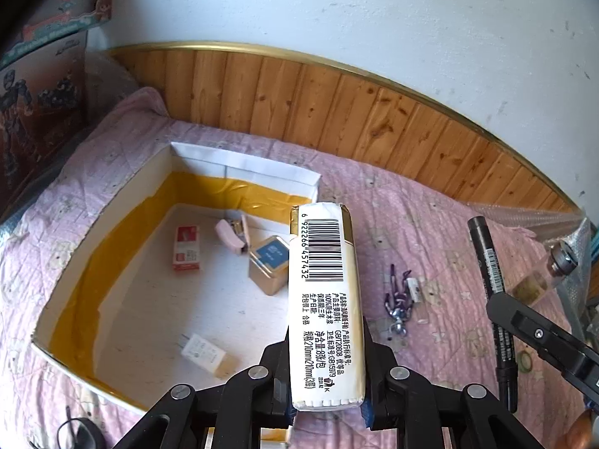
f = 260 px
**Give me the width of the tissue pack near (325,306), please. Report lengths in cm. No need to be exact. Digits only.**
2

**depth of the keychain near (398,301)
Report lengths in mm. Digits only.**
367

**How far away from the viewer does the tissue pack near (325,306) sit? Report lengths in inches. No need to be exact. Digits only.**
3

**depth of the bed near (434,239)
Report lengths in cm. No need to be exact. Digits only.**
51

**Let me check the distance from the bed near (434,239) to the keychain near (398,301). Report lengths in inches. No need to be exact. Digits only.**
9

